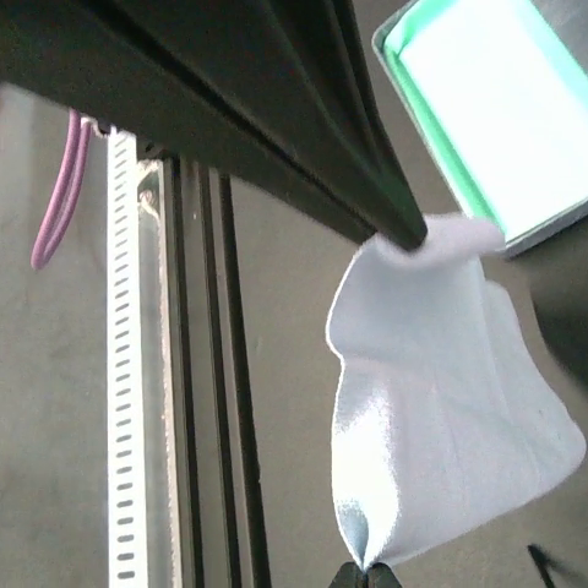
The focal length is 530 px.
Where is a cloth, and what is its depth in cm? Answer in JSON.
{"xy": [458, 441], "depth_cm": 12.5}
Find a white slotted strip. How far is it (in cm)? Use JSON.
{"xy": [126, 437], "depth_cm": 36.9}
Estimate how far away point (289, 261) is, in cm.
32.8
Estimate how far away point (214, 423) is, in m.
0.331
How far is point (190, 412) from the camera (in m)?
0.348
